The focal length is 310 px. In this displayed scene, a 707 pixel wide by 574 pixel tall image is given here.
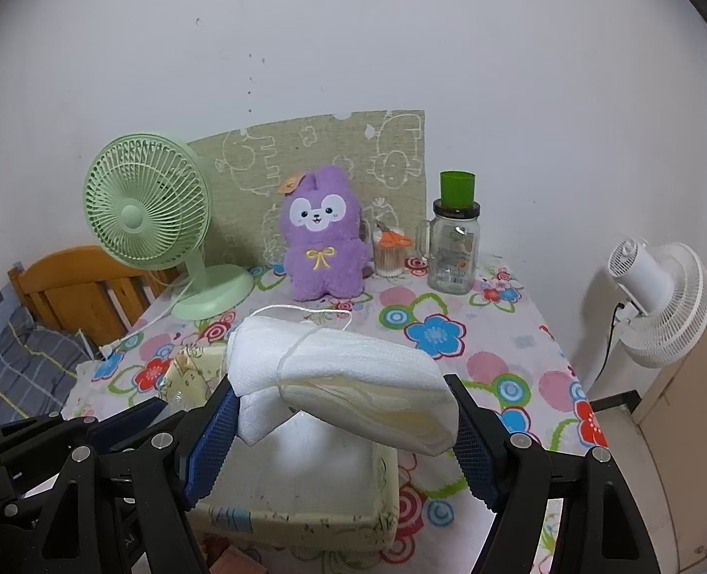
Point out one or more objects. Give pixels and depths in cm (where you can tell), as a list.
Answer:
- green fan (145, 216): 33.4 cm
- purple plush toy (324, 241): 46.3 cm
- glass jar (454, 247)

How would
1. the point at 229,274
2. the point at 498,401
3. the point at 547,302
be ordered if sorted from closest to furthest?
the point at 498,401 → the point at 229,274 → the point at 547,302

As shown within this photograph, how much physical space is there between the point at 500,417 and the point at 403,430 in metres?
0.26

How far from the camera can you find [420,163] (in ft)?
1.66

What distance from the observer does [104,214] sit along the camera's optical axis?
12.78 inches

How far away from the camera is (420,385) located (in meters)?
0.08

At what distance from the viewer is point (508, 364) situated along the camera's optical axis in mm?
337

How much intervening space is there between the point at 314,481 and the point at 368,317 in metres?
0.26

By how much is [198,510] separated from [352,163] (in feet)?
1.74

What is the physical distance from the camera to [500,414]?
0.910 feet

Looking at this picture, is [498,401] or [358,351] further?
[498,401]

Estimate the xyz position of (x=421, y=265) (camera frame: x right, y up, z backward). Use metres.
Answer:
(0.128, 0.041, -0.566)

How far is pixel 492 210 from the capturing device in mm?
540

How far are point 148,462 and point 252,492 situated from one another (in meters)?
0.22

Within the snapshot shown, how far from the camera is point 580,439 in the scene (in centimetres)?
22.6

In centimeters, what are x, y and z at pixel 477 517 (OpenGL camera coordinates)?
(10.9, -19.4, -18.8)

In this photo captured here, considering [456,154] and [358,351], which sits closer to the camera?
[358,351]

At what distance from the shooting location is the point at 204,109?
45.4 cm
